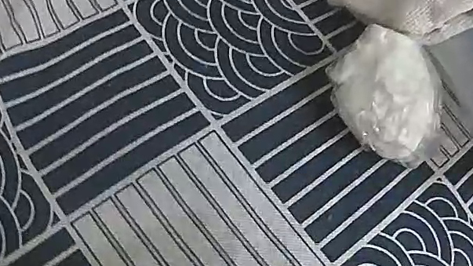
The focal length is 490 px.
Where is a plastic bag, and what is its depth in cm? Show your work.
Pixel: (383, 79)
Opposite edges: (346, 51), (437, 138)
Apparent span = sqrt((437 - 346)^2 + (138 - 51)^2) = 126 px
True span: about 5.3 cm
Depth = focal length * true span / apparent span = 490 * 5.3 / 126 = 20.6 cm
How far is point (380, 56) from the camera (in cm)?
19.3
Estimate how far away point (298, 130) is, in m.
0.21
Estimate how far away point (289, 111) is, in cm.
21.3
